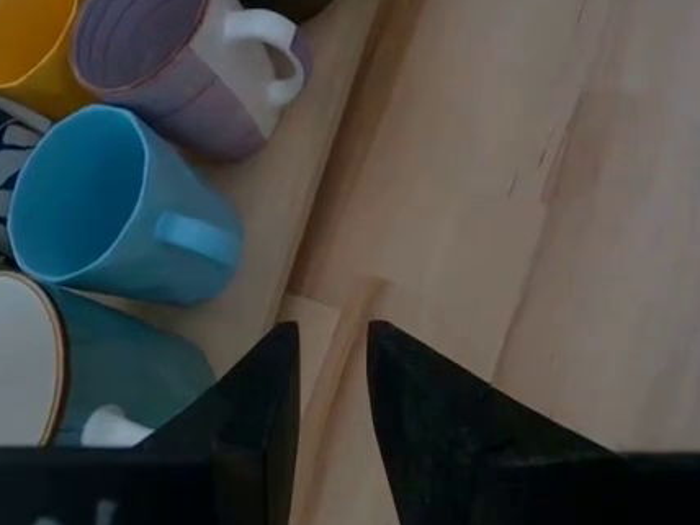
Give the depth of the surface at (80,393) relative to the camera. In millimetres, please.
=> 183 millimetres
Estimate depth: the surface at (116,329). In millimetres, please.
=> 223 millimetres
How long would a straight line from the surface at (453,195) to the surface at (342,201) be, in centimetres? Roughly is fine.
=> 7 centimetres
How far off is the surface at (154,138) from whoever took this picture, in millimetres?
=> 233 millimetres
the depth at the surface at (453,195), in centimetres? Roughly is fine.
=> 32 centimetres
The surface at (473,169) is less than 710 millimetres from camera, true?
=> Yes
